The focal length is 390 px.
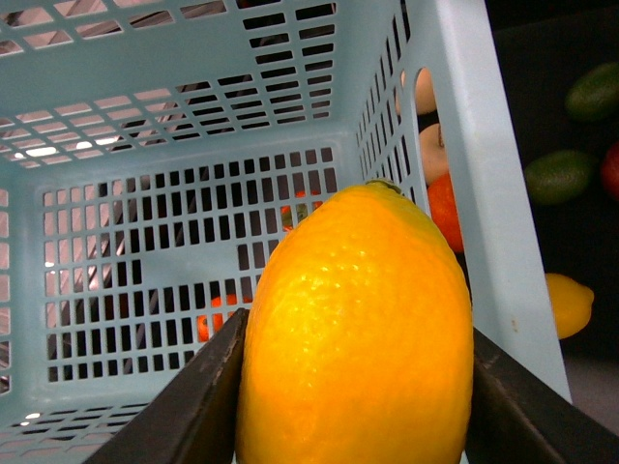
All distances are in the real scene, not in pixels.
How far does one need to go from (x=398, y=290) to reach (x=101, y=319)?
0.340 metres

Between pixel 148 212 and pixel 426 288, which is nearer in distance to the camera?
pixel 426 288

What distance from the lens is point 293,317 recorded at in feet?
0.229

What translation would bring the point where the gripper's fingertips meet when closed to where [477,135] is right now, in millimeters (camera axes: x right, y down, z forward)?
(50, -57, 32)

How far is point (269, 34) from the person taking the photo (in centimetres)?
23.4

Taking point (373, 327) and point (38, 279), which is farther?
point (38, 279)

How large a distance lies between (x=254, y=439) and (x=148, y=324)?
30.0 centimetres

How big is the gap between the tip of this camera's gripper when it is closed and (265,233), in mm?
243

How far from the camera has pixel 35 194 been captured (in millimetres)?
347

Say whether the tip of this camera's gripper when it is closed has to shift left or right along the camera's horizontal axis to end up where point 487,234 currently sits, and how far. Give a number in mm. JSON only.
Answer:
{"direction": "right", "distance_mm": 51}

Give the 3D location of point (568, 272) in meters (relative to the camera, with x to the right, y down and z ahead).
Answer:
(0.294, 0.040, 0.434)

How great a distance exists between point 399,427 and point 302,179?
303 millimetres

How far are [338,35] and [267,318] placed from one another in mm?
222

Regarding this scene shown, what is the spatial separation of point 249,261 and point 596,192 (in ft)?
1.378

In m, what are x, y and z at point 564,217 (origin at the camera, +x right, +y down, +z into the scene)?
(0.308, -0.024, 0.461)

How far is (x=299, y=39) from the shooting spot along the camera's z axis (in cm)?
24.0

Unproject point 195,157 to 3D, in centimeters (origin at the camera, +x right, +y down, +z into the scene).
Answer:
(-10.2, -7.2, 34.6)

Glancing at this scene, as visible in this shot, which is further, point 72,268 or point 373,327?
point 72,268

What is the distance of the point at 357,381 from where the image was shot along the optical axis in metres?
0.065

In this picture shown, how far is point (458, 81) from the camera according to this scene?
13.6 cm

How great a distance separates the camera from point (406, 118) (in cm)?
19.8

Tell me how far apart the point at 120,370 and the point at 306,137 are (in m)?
0.264

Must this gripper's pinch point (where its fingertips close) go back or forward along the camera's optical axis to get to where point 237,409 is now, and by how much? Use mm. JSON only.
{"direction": "back", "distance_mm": 20}

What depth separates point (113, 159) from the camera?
34.3cm

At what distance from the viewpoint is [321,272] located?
0.237 feet
